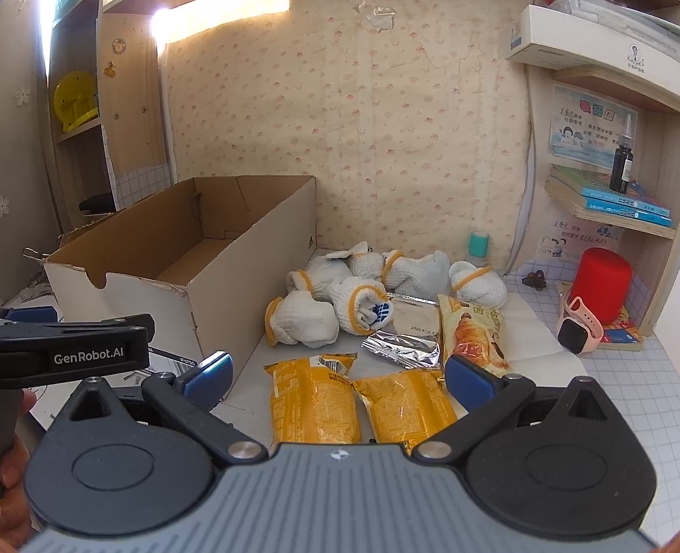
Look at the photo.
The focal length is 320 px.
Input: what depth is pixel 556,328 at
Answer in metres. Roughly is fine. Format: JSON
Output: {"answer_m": 0.31}
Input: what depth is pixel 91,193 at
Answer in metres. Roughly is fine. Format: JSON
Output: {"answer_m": 0.52}
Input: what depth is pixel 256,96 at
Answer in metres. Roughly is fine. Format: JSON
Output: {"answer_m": 0.42}
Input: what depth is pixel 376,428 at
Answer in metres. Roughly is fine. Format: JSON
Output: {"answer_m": 0.22}
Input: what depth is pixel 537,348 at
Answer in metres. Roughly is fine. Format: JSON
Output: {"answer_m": 0.30}
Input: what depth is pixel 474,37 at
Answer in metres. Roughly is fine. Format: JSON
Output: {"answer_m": 0.30}
